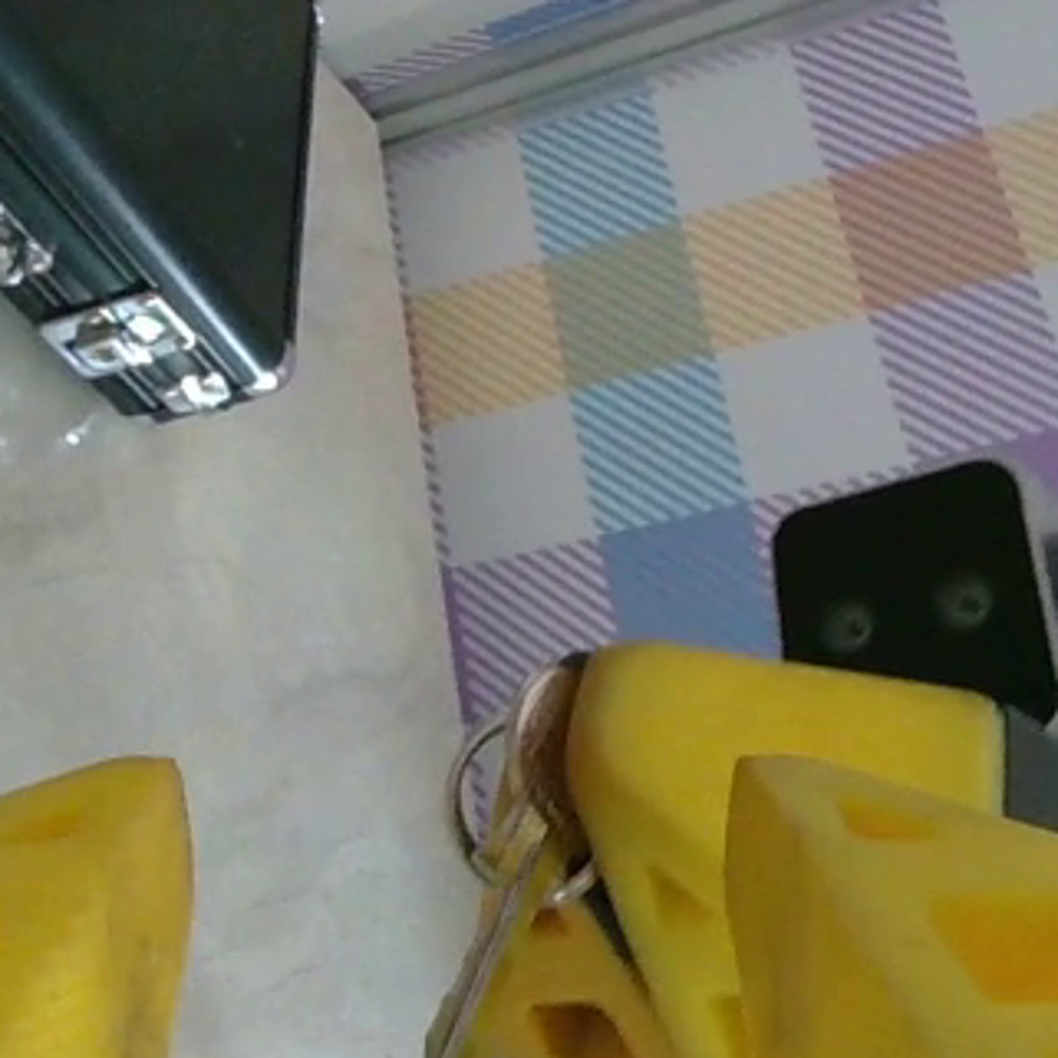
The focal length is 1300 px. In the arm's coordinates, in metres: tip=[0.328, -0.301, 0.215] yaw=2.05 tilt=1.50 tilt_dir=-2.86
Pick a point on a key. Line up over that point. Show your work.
Key: at (496, 947)
Spot straight below the gripper: left of the image
Gap right in the image ≈ 0.024 m
Gap up in the image ≈ 0.003 m
Image right, in the arm's axes = (cos(yaw), sin(yaw)) = (cos(2.05), sin(2.05)) = (-0.461, 0.887)
Image up, in the arm's axes = (-sin(yaw), cos(yaw)) = (-0.887, -0.461)
Move = gap right × image right + gap up × image up = 0.024 × (-0.461, 0.887) + 0.003 × (-0.887, -0.461) = (-0.014, 0.020) m
Target = tip + move = (0.328, -0.301) + (-0.014, 0.020) = (0.314, -0.281) m
Distance to move = √((-0.014)² + 0.020²) = 0.024 m
Lined up to begin with (within 0.02 m)? 0.024 ≥ 0.02, so no
